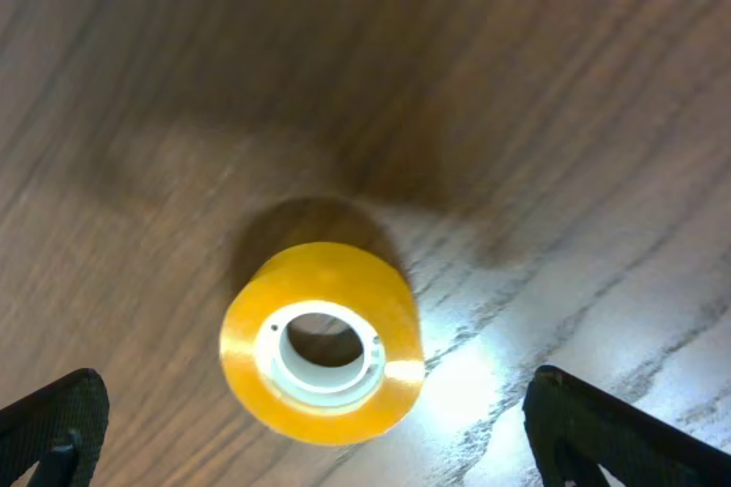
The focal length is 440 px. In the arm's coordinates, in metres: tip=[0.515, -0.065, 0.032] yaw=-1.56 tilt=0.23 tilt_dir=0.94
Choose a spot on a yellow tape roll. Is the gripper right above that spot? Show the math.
Yellow tape roll: at (328, 405)
Where the gripper would land: (335, 317)
Offset right in the image ≈ 0.001 m
Offset up in the image ≈ -0.020 m
Image right, in the arm's axes = (cos(yaw), sin(yaw)) = (cos(-1.56), sin(-1.56)) = (0.011, -1.000)
Image up, in the arm's axes = (-sin(yaw), cos(yaw)) = (1.000, 0.011)
Move = offset right × image right + offset up × image up = 0.001 × (0.011, -1.000) + (-0.020) × (1.000, 0.011) = (-0.020, -0.001) m
New position = tip + move = (0.515, -0.065) + (-0.020, -0.001) = (0.495, -0.066) m
Length of the move = √((-0.020)² + (-0.001)²) = 0.02002 m
Lined up (within 0.02 m)? 0.02002 ≥ 0.02, so no
